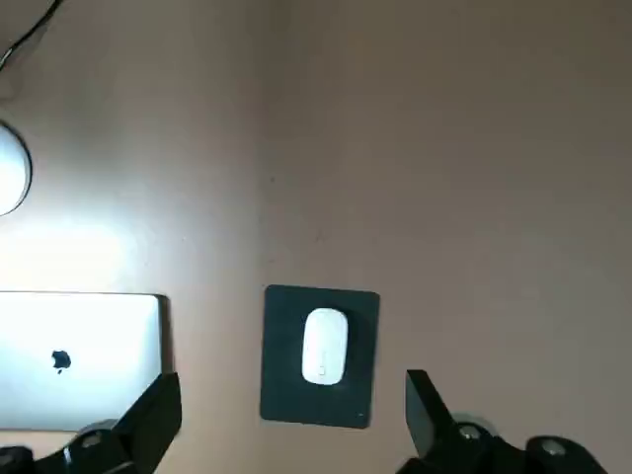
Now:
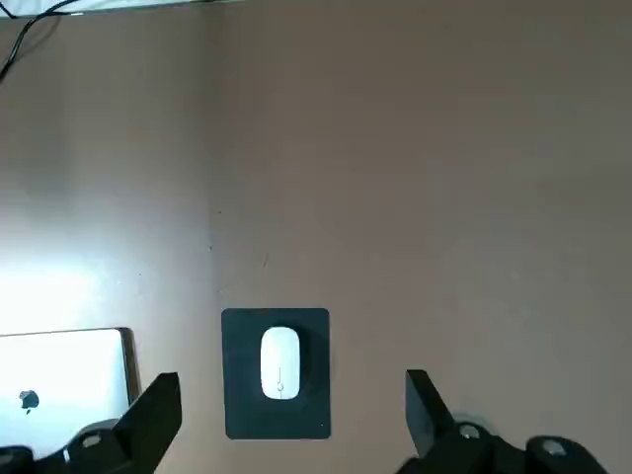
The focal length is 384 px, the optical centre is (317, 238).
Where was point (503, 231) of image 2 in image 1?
[581, 228]
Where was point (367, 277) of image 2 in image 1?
[426, 265]
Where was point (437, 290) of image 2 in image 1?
[501, 285]
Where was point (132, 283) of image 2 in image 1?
[174, 249]
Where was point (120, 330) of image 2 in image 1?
[158, 297]
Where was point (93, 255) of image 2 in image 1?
[135, 215]
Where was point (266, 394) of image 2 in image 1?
[305, 378]
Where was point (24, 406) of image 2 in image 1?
[56, 366]
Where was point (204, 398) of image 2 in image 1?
[240, 375]
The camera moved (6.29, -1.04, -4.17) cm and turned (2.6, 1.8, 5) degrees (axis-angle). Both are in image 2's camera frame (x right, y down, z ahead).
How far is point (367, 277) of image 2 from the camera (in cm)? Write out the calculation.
Same point in image 1: (426, 265)
Lens distortion: small
Without the rotation = (426, 265) rotated by (-2.6, -1.8, -5) degrees = (416, 273)
Parallax in x = 416 − 367 = 49 px
Pixels from centre = 416 − 317 = 99 px
Depth = (focal length × move right − pixels from centre × move ahead) ÷ parallax = (384 × 6.29 − 99 × (-4.17)) ÷ 49 = (2415.36 − (-412.83)) ÷ 49 = 2828.19 ÷ 49 = 57.7 cm
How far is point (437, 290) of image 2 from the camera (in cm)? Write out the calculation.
Same point in image 1: (501, 285)
Lens distortion: small
Without the rotation = (501, 285) rotated by (-2.6, -1.8, -5) degrees = (491, 286)
Parallax in x = 491 − 437 = 54 px
Pixels from centre = 491 − 317 = 174 px
Depth = (focal length × move right − pixels from centre × move ahead) ÷ parallax = (384 × 6.29 − 174 × (-4.17)) ÷ 54 = (2415.36 − (-725.58)) ÷ 54 = 3140.94 ÷ 54 = 58.2 cm
